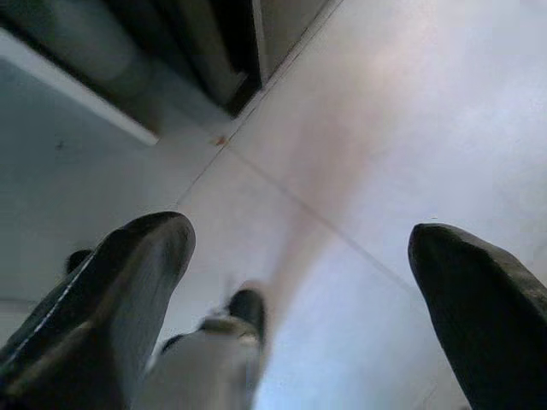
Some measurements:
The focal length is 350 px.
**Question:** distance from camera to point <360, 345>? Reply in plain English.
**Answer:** From the lens, point <360, 345> is about 62.4 centimeters away.

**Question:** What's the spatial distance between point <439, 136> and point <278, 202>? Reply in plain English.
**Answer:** The straight-line distance between point <439, 136> and point <278, 202> is 32.6 centimeters.

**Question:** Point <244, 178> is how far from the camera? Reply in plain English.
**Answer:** The distance from the camera to point <244, 178> is 65.0 centimeters.

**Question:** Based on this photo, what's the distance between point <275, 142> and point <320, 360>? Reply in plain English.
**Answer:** A straight line from point <275, 142> to point <320, 360> would be 40.8 centimeters long.

